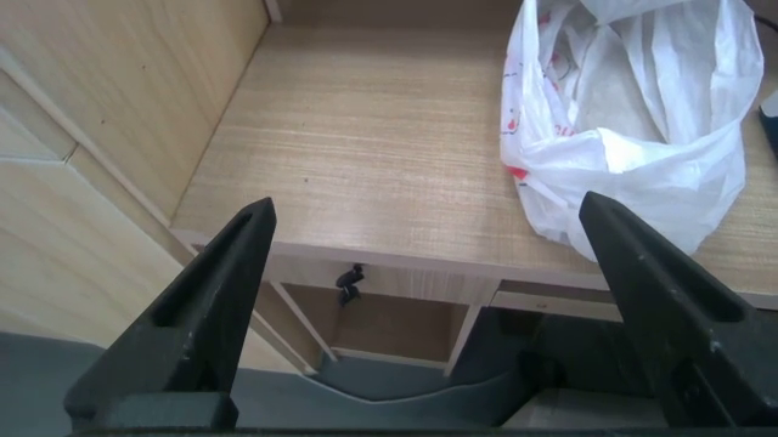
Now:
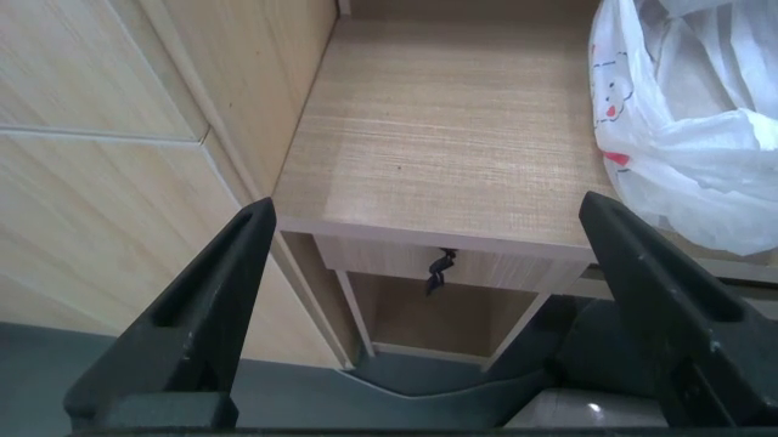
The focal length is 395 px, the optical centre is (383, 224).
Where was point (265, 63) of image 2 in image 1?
[157, 77]
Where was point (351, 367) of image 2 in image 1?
[314, 371]
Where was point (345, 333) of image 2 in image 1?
[300, 338]
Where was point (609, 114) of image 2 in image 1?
[510, 127]
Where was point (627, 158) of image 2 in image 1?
[525, 172]
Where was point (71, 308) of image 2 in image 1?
[18, 315]
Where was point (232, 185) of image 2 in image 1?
[117, 200]
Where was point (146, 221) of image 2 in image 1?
[49, 235]
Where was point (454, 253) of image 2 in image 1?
[360, 267]
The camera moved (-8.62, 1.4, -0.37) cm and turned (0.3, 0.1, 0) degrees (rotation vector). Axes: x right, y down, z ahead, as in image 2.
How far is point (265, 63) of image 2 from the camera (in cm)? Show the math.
Match in image 1: (157, 77)
Lens distortion: small
Without the rotation = (157, 77) rotated by (-0.3, -0.1, 0) degrees = (157, 79)
Shift in x = 157 - 265 = -108 px
Pixels from centre = 157 - 383 = -226 px
Depth = (focal length * move right - pixels from centre * move ahead) / shift = (395 * (-8.62) - (-226) * (-0.37)) / (-108) = (-3404.9 - 83.62) / (-108) = -3488.52 / (-108) = 32.3 cm
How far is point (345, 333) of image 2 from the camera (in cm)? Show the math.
Match in image 1: (300, 338)
Lens distortion: small
Without the rotation = (300, 338) rotated by (-0.3, -0.1, 0) degrees = (299, 340)
Shift in x = 299 - 345 = -46 px
Pixels from centre = 299 - 383 = -84 px
Depth = (focal length * move right - pixels from centre * move ahead) / shift = (395 * (-8.62) - (-84) * (-0.37)) / (-46) = (-3404.9 - 31.08) / (-46) = -3435.98 / (-46) = 74.7 cm
